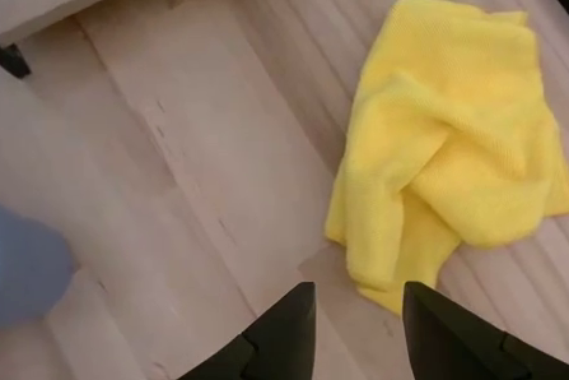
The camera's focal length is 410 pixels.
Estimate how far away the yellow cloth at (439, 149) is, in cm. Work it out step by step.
Real size ≈ 18.9 cm
Endpoints: (376, 38), (495, 245)
Size in pixels = √((495 - 376)² + (245 - 38)²) = 239 px
Depth = focal length × real size / size in pixels = 410 × 18.9 / 239 = 32.4 cm
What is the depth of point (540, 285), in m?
0.344
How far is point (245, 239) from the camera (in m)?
0.326
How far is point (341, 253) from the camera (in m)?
0.332
